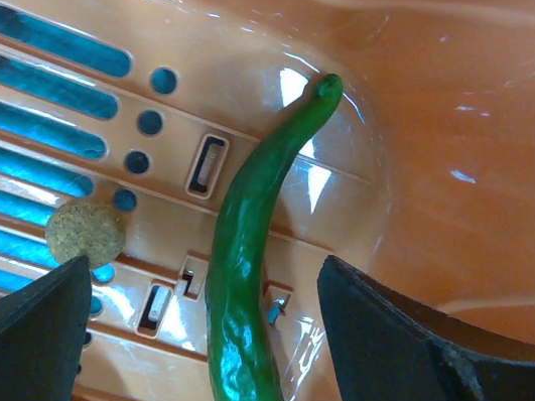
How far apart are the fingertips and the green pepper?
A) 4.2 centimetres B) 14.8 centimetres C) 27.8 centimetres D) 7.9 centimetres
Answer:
A
